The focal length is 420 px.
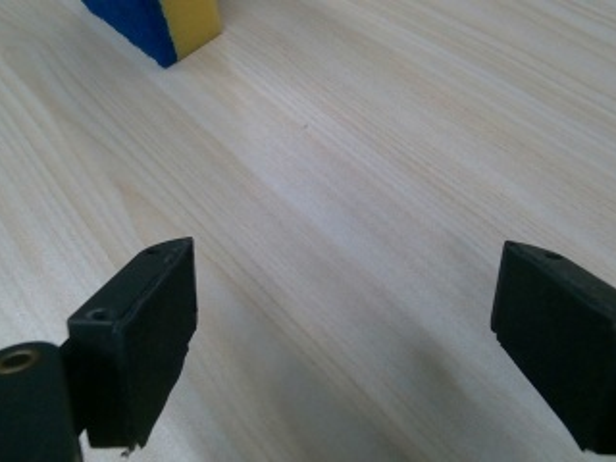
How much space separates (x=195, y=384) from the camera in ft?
0.401

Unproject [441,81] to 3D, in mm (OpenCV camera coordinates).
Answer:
(54, -60, 170)

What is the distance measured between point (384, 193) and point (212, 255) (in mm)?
63

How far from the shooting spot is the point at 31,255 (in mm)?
143

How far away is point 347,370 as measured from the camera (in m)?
0.123

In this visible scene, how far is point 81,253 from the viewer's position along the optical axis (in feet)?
0.468

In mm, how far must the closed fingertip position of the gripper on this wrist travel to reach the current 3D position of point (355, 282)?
25

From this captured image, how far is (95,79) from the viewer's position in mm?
180

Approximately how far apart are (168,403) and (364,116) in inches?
4.78

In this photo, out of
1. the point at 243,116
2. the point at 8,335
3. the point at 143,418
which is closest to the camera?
the point at 143,418

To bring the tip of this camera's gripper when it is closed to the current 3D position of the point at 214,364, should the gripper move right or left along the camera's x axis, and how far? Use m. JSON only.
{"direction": "left", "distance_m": 0.036}

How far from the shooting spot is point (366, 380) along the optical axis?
0.121 m

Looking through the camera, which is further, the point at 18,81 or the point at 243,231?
the point at 18,81

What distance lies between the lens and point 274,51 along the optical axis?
182 mm

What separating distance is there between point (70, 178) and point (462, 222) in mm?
144

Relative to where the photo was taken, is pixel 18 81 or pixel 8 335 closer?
pixel 8 335

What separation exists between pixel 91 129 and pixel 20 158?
0.029 meters

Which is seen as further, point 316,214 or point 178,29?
point 178,29

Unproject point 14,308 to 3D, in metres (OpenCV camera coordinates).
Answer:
(-0.096, 0.025, 0.135)

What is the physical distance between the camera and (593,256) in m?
0.135

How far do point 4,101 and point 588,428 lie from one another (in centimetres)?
22.4

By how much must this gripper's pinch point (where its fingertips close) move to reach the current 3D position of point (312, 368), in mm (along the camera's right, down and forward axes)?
(-6, 34, 11)

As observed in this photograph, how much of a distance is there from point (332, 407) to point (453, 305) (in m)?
0.048

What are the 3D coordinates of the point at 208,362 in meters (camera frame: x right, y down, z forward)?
(-0.030, 0.040, 0.125)

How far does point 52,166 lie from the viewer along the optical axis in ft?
0.524

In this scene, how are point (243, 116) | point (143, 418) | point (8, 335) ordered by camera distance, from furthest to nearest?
point (243, 116)
point (8, 335)
point (143, 418)

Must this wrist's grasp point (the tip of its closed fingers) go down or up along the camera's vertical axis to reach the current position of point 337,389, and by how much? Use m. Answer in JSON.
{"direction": "down", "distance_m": 0.039}
